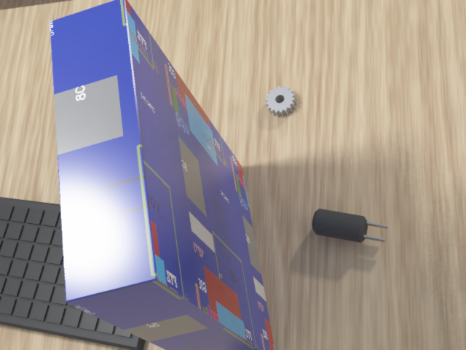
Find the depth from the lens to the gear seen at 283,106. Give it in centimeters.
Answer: 73.8 centimetres
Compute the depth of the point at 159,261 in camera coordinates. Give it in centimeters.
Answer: 41.1 centimetres
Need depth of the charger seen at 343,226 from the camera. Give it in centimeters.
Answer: 65.7 centimetres
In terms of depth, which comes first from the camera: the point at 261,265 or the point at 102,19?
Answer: the point at 102,19
